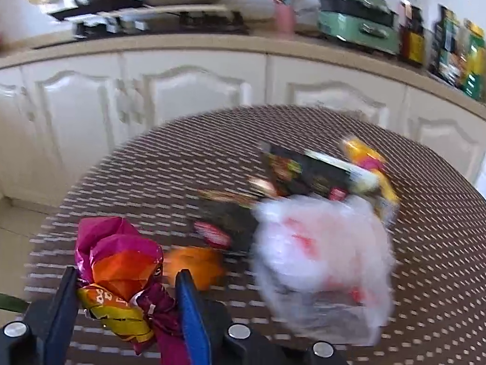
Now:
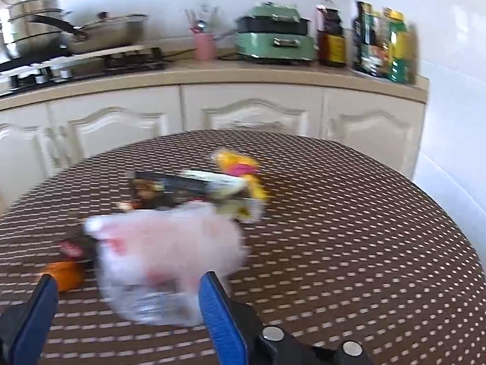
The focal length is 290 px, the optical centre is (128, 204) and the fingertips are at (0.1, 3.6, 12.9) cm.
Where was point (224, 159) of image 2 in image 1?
[355, 148]
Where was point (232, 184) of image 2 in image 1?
[368, 179]
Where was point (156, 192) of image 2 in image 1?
[294, 173]
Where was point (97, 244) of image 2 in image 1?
[260, 233]
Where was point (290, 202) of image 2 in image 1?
[408, 208]
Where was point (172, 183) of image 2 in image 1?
[309, 166]
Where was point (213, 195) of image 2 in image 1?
[352, 187]
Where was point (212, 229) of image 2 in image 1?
[374, 231]
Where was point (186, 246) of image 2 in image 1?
[361, 249]
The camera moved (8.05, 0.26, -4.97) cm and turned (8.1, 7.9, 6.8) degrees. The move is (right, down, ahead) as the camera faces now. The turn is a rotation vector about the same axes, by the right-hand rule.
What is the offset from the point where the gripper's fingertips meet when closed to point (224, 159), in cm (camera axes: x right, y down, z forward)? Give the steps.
Match in image 1: (355, 148)
Lens distortion: too large to triangulate
Depth by eye ≈ 30.3 cm
Right of the camera ≈ 10.6 cm
Down from the camera ≈ -4.9 cm
From the fingertips = (right, down, depth) − fingertips = (10.6, -4.9, 30.3) − (0.1, 3.6, 12.9) = (10.5, -8.5, 17.4) cm
If I closed now, would that point be between the fingertips? no
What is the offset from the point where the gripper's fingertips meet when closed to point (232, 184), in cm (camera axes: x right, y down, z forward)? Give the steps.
Match in image 1: (368, 179)
Lens distortion: too large to triangulate
Depth by eye ≈ 27.3 cm
Right of the camera ≈ 10.3 cm
Down from the camera ≈ -2.0 cm
From the fingertips = (right, down, depth) − fingertips = (10.3, -2.0, 27.3) − (0.1, 3.6, 12.9) = (10.2, -5.6, 14.4) cm
If I closed now, would that point be between the fingertips? no
